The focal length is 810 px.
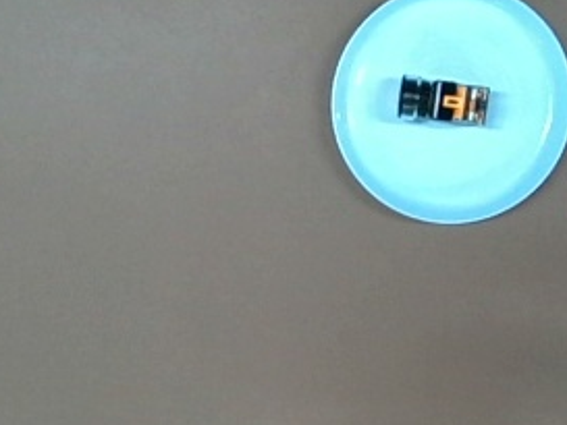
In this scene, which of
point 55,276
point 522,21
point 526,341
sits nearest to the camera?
point 522,21

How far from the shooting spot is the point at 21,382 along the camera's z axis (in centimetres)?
70.2

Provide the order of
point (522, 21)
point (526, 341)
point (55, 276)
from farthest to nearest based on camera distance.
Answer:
point (55, 276)
point (526, 341)
point (522, 21)

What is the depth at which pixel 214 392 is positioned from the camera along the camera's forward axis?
68.2cm

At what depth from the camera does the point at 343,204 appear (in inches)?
25.58

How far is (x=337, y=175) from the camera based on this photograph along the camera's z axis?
648mm

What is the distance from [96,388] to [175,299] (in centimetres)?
10.6

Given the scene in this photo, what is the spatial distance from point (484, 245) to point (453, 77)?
13.6 cm

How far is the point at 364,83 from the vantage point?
2.060 feet

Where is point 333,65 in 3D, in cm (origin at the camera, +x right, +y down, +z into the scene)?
(4.0, -11.6, 63.8)

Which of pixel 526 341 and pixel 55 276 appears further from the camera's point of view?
pixel 55 276

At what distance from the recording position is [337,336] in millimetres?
663

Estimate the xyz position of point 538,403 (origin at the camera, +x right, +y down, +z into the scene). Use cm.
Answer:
(21.1, 15.8, 64.9)

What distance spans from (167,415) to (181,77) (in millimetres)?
284

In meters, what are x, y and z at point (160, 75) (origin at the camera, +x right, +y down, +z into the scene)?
(-0.097, -0.110, 0.656)

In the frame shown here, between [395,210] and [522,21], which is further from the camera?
[395,210]

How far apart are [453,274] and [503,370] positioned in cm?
9.0

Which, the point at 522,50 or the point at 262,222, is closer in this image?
the point at 522,50

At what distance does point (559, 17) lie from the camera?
612mm

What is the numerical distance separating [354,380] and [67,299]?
0.818 feet

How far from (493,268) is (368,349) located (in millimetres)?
122

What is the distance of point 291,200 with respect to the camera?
0.655 meters

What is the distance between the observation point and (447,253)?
644 millimetres
